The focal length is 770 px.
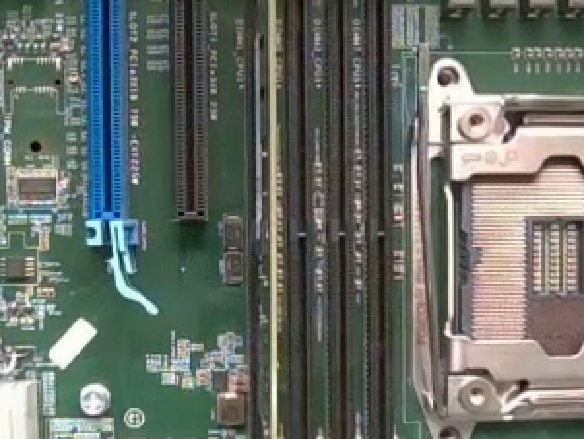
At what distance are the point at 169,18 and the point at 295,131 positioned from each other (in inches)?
1.70

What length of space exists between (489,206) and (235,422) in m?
0.09

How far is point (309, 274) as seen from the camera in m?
0.20

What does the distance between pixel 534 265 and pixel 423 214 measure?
3.6cm

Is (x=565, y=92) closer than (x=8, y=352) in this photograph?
No

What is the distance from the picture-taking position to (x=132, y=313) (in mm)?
196

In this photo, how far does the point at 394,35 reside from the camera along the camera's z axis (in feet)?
0.67

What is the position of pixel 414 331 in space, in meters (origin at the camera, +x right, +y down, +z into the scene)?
(0.032, 0.029, 0.202)

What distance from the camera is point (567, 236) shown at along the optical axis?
20.6 cm

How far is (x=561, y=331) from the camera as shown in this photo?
0.20 meters

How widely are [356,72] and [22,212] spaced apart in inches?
3.69

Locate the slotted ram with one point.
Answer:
[274,175]

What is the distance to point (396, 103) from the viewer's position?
0.20m

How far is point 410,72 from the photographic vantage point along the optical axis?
0.20 metres

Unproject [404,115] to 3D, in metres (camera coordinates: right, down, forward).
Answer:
(0.029, -0.027, 0.204)

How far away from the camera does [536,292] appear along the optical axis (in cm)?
20.5
